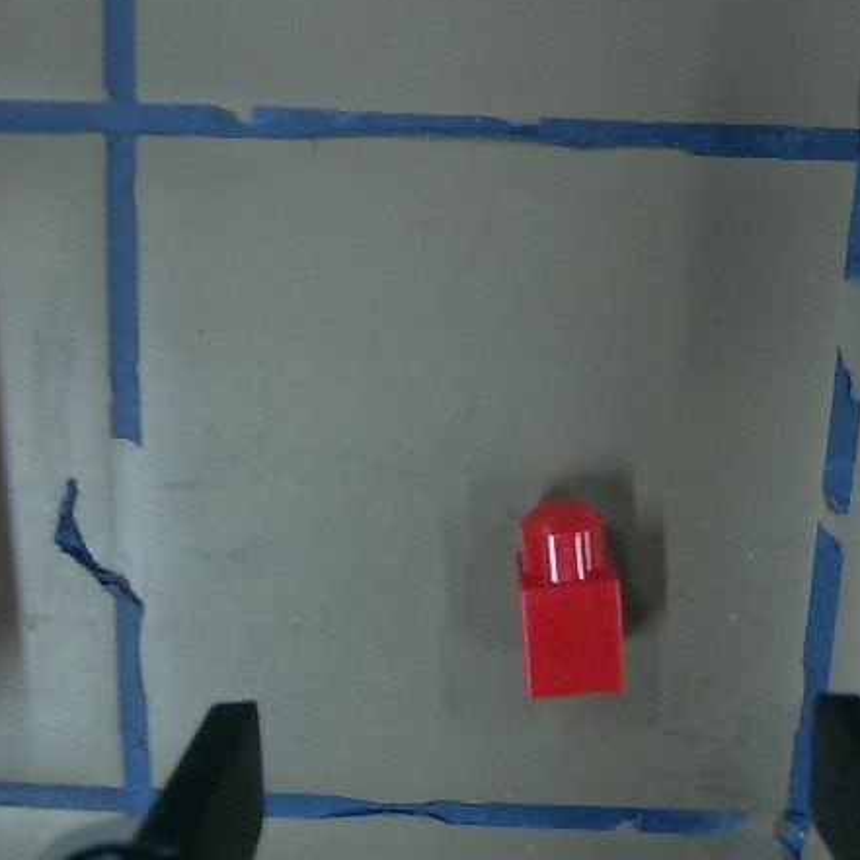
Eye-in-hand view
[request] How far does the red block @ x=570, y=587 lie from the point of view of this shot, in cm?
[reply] Approximately 27.9 centimetres.
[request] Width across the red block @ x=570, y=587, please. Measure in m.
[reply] Approximately 0.030 metres.
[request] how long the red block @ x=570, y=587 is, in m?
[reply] Approximately 0.061 metres.
